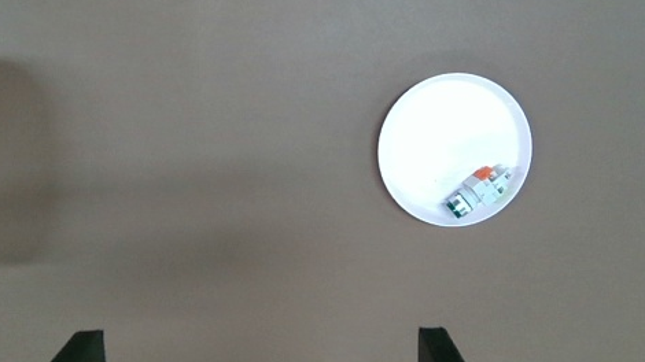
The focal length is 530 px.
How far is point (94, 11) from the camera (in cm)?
63.2
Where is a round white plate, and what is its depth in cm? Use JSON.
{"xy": [456, 124], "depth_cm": 64.1}
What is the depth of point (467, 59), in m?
0.64
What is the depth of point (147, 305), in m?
0.67
